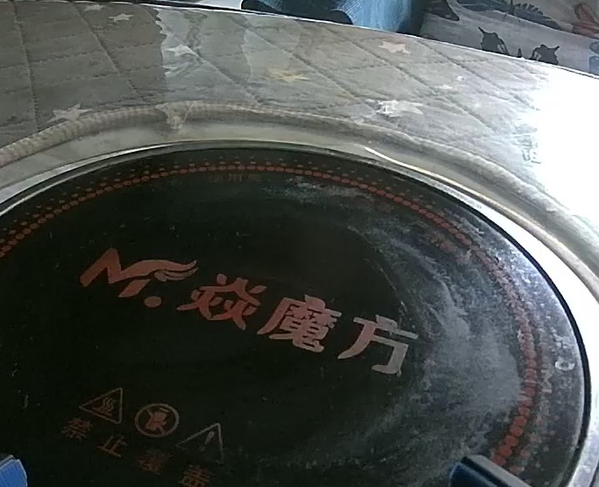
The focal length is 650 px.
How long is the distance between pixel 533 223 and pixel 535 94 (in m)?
0.182

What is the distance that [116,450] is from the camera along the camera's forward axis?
6.40 inches

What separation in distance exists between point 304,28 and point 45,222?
0.309 m

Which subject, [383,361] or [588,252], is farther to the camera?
[588,252]

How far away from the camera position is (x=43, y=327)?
199 mm

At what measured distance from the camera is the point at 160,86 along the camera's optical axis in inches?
14.64

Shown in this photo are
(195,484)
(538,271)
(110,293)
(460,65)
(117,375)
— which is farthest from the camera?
(460,65)

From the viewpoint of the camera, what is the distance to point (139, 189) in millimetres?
275

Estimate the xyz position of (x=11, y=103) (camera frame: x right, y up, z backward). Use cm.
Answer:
(-16.4, 8.4, -34.7)

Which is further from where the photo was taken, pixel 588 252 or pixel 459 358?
pixel 588 252

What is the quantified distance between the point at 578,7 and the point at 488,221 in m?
1.491

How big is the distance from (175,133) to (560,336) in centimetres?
20.6

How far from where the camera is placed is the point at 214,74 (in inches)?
15.56

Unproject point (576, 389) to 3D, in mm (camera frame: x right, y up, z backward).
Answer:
(91, -46, -196)

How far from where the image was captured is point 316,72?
0.409 m

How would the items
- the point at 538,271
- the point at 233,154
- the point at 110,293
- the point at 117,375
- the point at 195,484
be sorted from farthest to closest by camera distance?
1. the point at 233,154
2. the point at 538,271
3. the point at 110,293
4. the point at 117,375
5. the point at 195,484

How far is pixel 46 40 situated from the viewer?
17.66 inches

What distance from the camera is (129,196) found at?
0.269 metres

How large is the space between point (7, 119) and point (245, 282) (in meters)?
0.189

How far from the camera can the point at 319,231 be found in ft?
0.842

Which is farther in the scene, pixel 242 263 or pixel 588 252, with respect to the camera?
pixel 588 252

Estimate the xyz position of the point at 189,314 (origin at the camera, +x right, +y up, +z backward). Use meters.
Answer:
(-0.036, -0.023, -0.210)

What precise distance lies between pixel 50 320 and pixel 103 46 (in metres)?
0.292
